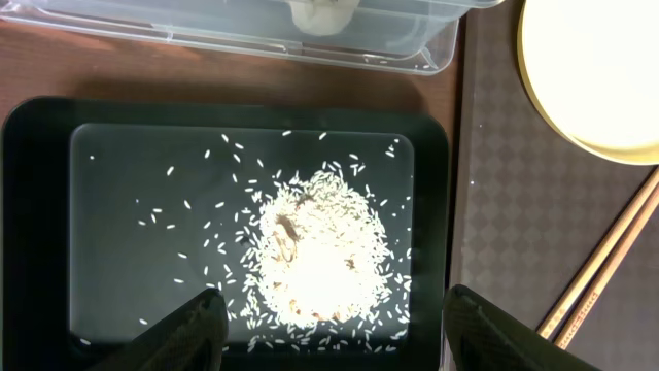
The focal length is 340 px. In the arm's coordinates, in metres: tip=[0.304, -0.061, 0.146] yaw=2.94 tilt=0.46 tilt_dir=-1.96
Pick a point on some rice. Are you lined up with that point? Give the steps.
Rice: at (310, 259)
Going straight down, the gripper lands at: (311, 231)
Gap right in the image ≈ -0.001 m
Gap up in the image ≈ -0.021 m
Image right, in the arm's axes = (cos(yaw), sin(yaw)) = (cos(2.94), sin(2.94)) = (-0.980, 0.200)
Image up, in the arm's axes = (-sin(yaw), cos(yaw)) = (-0.200, -0.980)
Move = gap right · image right + gap up · image up = -0.001 · (-0.980, 0.200) + (-0.021) · (-0.200, -0.980) = (0.005, 0.020) m
Target = tip + move = (0.304, -0.061) + (0.005, 0.020) = (0.309, -0.041) m
Distance to move = √(0.005² + 0.020²) = 0.021 m
Lined up (within 0.02 m)? 0.021 ≥ 0.02, so no
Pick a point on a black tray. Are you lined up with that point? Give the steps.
Black tray: at (41, 207)
Going straight down, the gripper lands at: (311, 231)
Gap right in the image ≈ -0.175 m
Gap up in the image ≈ 0.017 m
Image right, in the arm's axes = (cos(yaw), sin(yaw)) = (cos(2.94), sin(2.94)) = (-0.980, 0.200)
Image up, in the arm's axes = (-sin(yaw), cos(yaw)) = (-0.200, -0.980)
Move = gap right · image right + gap up · image up = -0.175 · (-0.980, 0.200) + 0.017 · (-0.200, -0.980) = (0.168, -0.052) m
Target = tip + move = (0.304, -0.061) + (0.168, -0.052) = (0.472, -0.113) m
Distance to move = √(0.168² + (-0.052)²) = 0.176 m
Lined up (within 0.02 m)? 0.176 ≥ 0.02, so no
